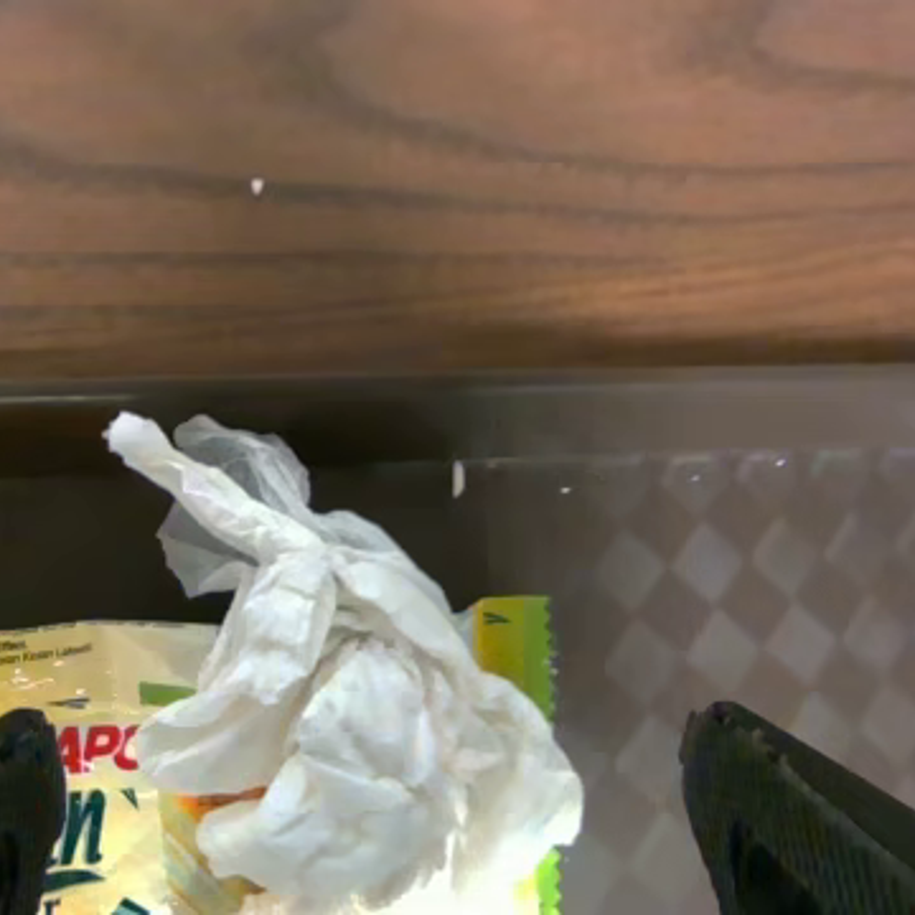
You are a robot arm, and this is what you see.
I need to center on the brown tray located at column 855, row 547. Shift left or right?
I'm going with right.
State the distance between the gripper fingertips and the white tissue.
Distance is 17 millimeters.
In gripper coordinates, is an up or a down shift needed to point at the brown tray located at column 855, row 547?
The gripper should go down.
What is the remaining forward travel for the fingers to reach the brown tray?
Roughly 79 millimeters.
